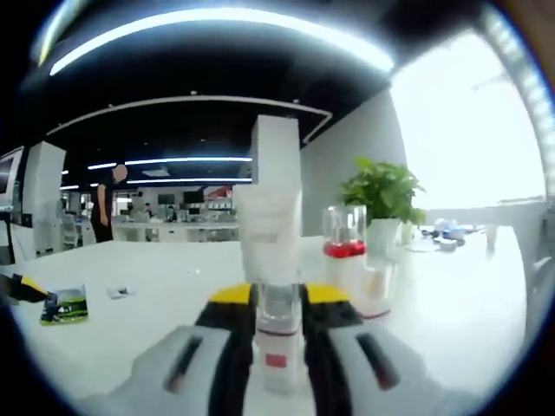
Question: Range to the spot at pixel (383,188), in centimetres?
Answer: 54.8

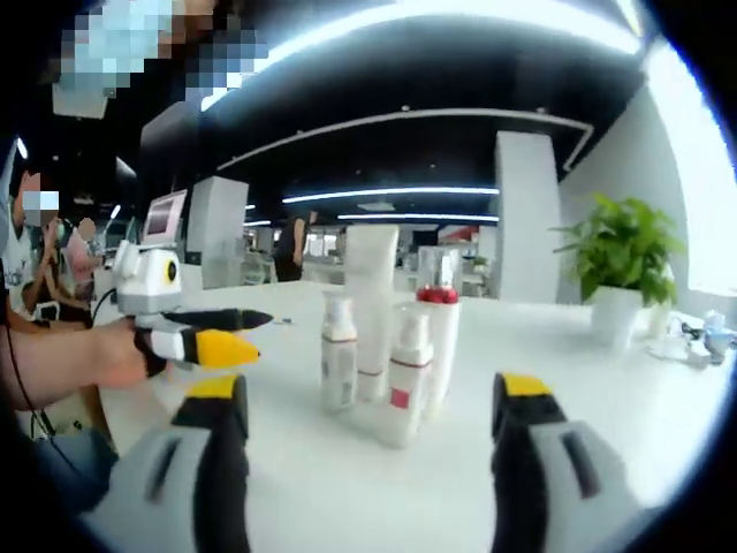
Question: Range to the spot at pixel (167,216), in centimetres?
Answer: 79.0

